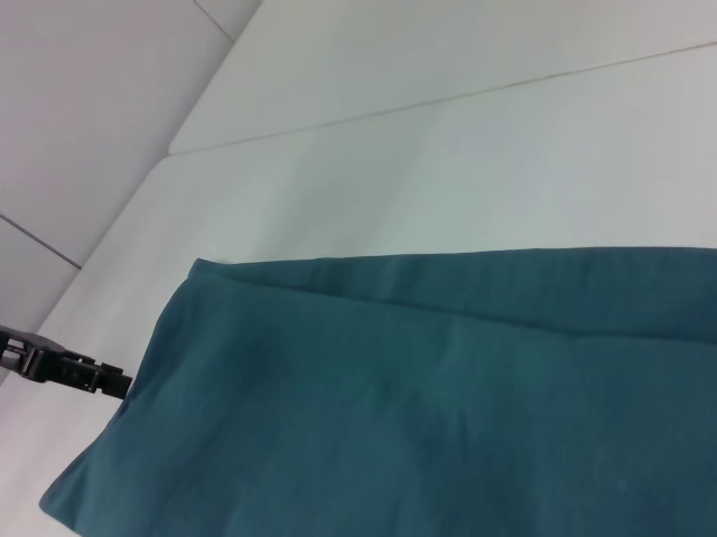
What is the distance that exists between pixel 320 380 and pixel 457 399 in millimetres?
104

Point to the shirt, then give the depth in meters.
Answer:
(448, 415), 0.340 meters

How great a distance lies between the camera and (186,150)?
0.849 meters

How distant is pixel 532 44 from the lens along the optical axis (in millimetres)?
496

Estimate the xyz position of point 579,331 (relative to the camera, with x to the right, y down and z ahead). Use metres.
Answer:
(0.102, 0.029, 0.324)

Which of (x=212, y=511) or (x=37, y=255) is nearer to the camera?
(x=212, y=511)

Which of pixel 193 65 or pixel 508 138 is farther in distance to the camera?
pixel 193 65

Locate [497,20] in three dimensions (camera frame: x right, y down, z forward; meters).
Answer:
(0.106, -0.201, 0.547)

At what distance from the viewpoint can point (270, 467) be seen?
395mm

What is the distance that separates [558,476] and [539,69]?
0.295 m

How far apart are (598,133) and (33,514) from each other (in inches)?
20.74

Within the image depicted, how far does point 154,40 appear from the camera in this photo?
900 millimetres

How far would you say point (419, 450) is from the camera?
339 millimetres

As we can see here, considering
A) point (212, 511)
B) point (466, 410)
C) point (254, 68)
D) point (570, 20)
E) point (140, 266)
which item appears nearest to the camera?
point (466, 410)

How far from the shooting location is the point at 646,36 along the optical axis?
0.422 meters

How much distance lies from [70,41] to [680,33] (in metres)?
0.702

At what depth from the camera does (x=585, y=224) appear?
14.36 inches

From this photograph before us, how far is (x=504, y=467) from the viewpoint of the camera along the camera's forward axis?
304 millimetres
